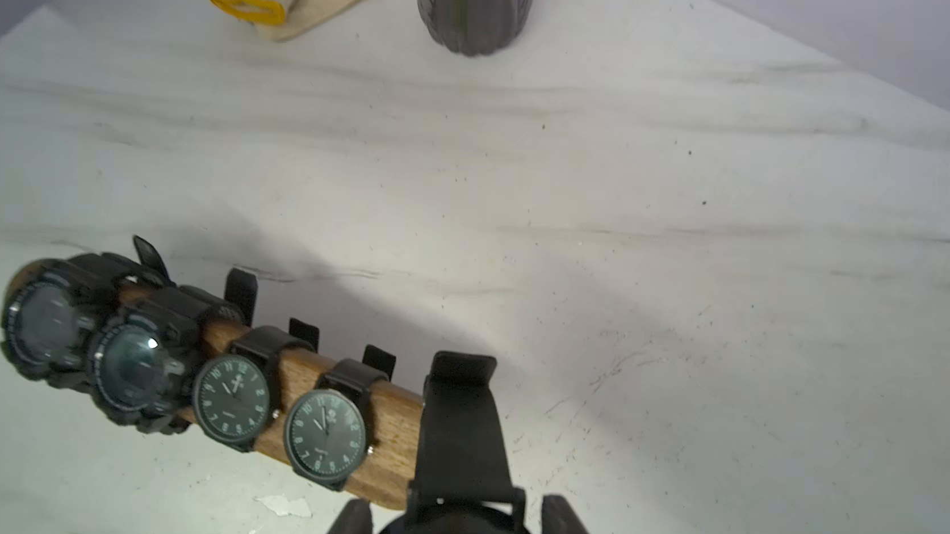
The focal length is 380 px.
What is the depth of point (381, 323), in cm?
28.3
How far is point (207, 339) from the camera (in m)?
0.194
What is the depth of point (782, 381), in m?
0.266
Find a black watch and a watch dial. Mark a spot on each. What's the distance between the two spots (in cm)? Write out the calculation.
Black watch: at (147, 357), depth ~ 18.1 cm
Watch dial: at (230, 385), depth ~ 18.5 cm
Difference in the image plane ~ 4.0 cm
Depth difference = 18.5 - 18.1 = 0.4 cm
Straight-line distance = sqrt(difference in the image plane**2 + depth difference**2) = sqrt(4.0**2 + 0.4**2) = 4.0 cm
